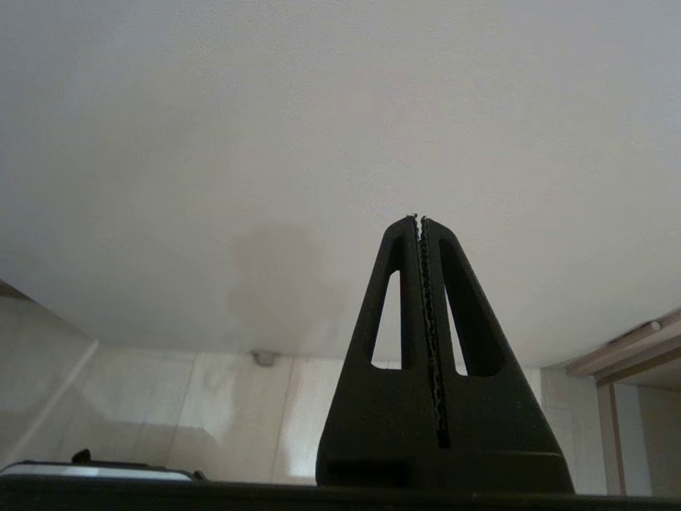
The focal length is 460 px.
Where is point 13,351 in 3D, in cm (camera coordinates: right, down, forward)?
(-64.7, 19.1, 96.0)

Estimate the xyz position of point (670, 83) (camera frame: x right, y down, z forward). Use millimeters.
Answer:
(185, -97, 244)

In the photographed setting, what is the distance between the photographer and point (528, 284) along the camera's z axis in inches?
19.73

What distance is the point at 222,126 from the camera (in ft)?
1.04

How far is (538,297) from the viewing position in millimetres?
532

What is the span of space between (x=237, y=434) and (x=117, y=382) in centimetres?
26.2

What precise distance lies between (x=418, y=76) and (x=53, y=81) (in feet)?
0.74

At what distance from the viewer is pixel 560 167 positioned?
0.32 meters

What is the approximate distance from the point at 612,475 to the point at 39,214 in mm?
878

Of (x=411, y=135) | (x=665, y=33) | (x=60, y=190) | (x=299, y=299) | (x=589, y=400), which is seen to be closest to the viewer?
(x=665, y=33)

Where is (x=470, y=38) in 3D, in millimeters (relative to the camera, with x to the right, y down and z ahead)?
(68, -113, 234)

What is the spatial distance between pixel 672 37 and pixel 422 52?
0.13 m

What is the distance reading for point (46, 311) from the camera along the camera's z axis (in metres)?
0.99

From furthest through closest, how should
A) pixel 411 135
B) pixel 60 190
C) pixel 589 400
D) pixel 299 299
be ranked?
pixel 589 400 > pixel 299 299 > pixel 60 190 > pixel 411 135

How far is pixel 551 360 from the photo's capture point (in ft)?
2.54

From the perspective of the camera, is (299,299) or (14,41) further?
(299,299)

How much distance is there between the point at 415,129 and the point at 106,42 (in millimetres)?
185

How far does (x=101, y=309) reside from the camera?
2.437 ft

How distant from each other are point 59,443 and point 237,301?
0.55 metres

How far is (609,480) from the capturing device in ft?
2.42

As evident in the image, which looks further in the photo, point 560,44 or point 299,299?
point 299,299

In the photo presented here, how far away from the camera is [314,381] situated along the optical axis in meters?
0.87

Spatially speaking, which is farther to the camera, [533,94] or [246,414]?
[246,414]
